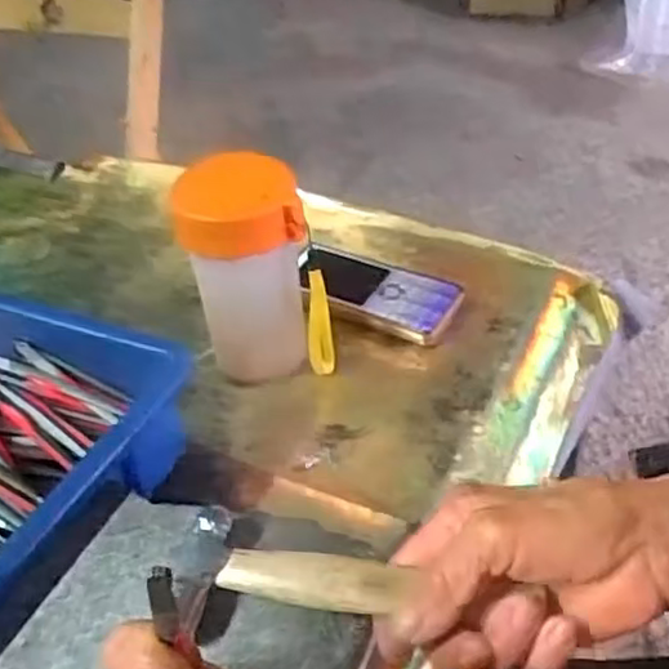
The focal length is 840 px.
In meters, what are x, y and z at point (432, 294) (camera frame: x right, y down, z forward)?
(0.065, -0.027, 0.560)

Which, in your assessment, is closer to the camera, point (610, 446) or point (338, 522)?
point (338, 522)

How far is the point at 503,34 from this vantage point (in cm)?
236.1

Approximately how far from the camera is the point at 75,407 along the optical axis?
18.42 inches

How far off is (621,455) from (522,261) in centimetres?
63.7

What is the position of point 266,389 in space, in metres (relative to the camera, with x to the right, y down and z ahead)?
(-0.043, 0.035, 0.527)

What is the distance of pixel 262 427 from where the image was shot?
504 mm

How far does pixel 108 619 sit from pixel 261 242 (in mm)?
209

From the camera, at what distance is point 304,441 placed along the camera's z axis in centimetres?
49.4

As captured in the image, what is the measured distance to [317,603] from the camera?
1.097 feet

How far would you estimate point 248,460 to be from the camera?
48.3 centimetres

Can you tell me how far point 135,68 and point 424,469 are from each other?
33.92 inches

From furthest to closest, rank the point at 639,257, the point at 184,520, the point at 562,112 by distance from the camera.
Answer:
the point at 562,112, the point at 639,257, the point at 184,520

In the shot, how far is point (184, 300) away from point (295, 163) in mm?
1387

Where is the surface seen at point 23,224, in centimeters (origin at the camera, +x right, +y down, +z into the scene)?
(-25.4, -9.0, 67.8)

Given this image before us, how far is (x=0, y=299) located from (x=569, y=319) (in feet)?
1.20

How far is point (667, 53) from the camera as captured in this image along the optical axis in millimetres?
2006

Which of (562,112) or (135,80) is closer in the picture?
(135,80)

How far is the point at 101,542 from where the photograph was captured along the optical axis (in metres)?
0.38

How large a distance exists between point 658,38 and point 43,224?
1761 millimetres

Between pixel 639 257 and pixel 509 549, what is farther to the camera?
pixel 639 257

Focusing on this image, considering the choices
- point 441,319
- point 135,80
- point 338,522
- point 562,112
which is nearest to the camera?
point 338,522

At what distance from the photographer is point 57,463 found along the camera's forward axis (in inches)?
16.98
